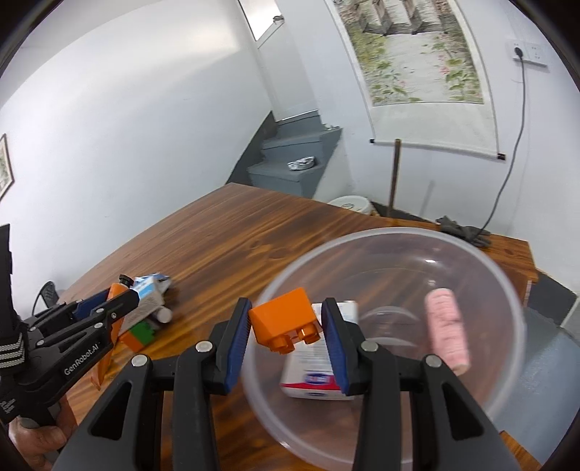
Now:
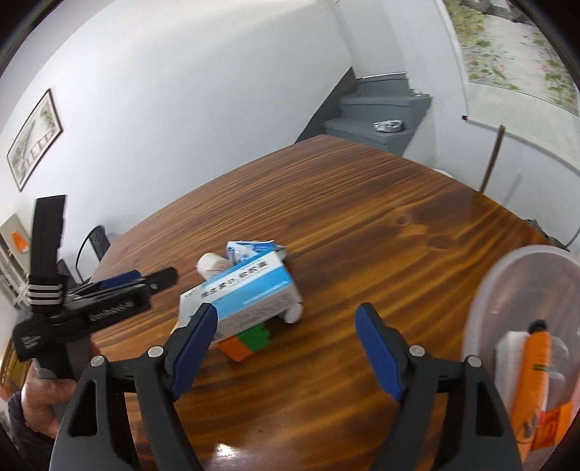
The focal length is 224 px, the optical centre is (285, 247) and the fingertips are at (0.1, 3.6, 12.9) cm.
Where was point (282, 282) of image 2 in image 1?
[149, 291]
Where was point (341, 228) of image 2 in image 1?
[212, 258]
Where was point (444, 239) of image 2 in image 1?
[283, 250]
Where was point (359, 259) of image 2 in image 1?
[216, 277]
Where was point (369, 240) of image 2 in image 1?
[226, 263]
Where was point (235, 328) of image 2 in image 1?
[127, 324]
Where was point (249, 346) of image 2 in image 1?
[140, 340]
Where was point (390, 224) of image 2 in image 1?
[245, 248]
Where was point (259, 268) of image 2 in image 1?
[141, 286]
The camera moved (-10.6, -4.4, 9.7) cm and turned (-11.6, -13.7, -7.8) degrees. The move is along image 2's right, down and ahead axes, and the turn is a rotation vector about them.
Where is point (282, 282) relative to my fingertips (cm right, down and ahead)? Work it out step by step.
Same point in image 1: (149, 291)
Lens distortion: too large to triangulate
Depth ≈ 17.2 cm
Right of the camera = (x - centre x) · depth / focal length = (282 - 285) · 17.2 / 224 = -0.2 cm
Down from the camera = (y - centre y) · depth / focal length = (282 - 247) · 17.2 / 224 = 2.7 cm
Offset = (right, down, depth) - fingertips = (-0.2, 2.7, 17.2) - (0.1, 3.6, 12.9) = (-0.3, -0.9, 4.3) cm
Would the fingertips close on that exact spot? no
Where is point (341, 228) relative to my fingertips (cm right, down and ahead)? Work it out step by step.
Same point in image 1: (212, 258)
Lens distortion: too large to triangulate
Depth ≈ 28.9 cm
Right of the camera ≈ 7.4 cm
Down from the camera ≈ -2.5 cm
Offset = (right, down, depth) - fingertips = (7.4, -2.5, 28.9) - (0.1, 3.6, 12.9) = (7.3, -6.1, 16.0) cm
Would the fingertips close on that exact spot? no
